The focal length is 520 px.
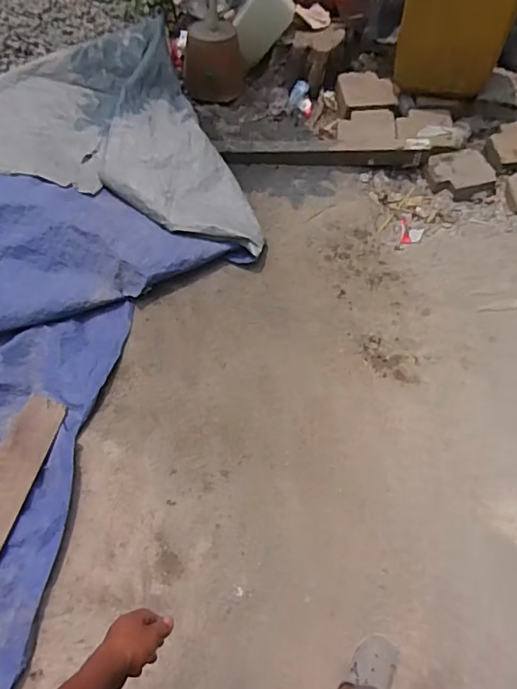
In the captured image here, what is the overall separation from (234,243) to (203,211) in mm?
152

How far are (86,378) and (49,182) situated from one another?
774 mm

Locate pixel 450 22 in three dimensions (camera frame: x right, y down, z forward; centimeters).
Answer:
(68.5, -114.7, 213.8)

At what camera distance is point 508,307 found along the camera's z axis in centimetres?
172.5

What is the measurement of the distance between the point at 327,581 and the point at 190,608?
0.366 meters

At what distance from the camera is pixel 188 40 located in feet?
7.807

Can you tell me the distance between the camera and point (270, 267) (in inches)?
73.76

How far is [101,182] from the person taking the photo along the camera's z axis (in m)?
1.936

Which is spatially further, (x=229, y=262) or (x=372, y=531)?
(x=229, y=262)

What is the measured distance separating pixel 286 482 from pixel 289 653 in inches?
17.34

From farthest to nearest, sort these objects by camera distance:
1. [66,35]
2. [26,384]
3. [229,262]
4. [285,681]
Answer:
[66,35], [229,262], [26,384], [285,681]

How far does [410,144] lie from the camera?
2.142 m

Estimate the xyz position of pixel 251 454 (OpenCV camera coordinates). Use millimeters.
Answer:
(-21, 321, 1491)

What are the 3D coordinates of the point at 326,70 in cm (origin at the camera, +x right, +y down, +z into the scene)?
(27.8, -113.6, 241.9)

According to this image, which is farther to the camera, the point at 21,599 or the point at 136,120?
the point at 136,120

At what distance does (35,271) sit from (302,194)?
102.4cm

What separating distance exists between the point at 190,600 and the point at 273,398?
0.630 m

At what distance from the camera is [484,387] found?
1.637m

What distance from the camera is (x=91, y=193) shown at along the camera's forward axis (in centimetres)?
190.7

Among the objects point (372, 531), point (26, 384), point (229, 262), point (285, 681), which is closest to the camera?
point (285, 681)

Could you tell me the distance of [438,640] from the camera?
4.036 feet

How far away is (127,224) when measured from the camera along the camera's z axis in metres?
1.839

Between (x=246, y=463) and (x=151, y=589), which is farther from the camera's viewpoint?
(x=246, y=463)
